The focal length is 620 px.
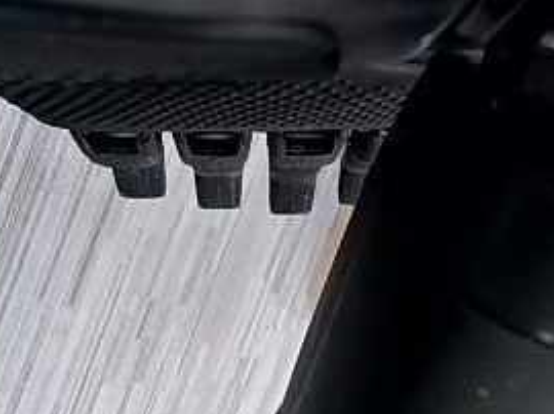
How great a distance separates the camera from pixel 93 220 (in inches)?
40.12

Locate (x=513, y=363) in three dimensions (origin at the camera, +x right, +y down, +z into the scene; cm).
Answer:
(2.3, 1.5, 5.9)

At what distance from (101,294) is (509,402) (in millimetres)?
1089

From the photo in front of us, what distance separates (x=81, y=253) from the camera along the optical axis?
101.3 cm

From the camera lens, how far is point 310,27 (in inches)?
2.31

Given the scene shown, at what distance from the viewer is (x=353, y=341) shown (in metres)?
0.07

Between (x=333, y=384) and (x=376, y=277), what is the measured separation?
0.047 ft

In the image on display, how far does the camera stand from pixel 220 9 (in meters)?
0.06

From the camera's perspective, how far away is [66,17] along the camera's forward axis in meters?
0.06

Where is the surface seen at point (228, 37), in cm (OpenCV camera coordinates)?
(-0.5, -1.6, 6.0)

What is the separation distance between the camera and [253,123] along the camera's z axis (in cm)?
10.6

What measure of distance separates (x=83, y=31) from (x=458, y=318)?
45mm

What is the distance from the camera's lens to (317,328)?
77 mm

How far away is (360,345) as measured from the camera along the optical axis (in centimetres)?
6.7

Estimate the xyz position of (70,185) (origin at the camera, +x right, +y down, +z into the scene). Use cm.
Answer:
(-31.8, -3.0, 95.4)

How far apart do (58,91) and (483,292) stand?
0.235ft

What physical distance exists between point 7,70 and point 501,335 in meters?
0.06
